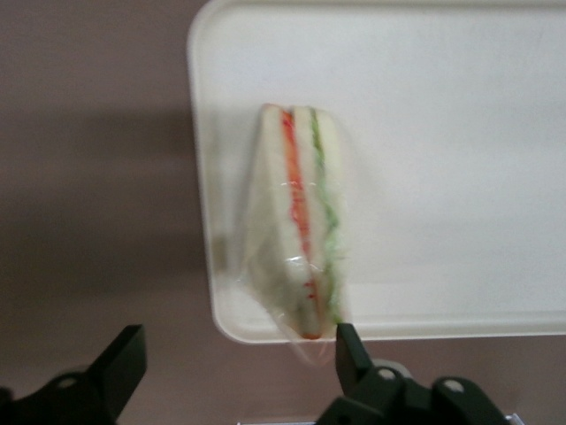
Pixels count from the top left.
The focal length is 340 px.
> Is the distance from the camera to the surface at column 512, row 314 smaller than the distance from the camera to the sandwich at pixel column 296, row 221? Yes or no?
no
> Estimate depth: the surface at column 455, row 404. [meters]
Close to 0.092 m.
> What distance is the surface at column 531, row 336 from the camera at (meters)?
0.332 m from the camera.
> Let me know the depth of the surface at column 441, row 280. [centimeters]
About 30.3 cm from the camera.
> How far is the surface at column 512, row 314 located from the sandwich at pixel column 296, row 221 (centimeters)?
approx 24.9 cm
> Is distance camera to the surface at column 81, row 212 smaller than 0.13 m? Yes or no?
no
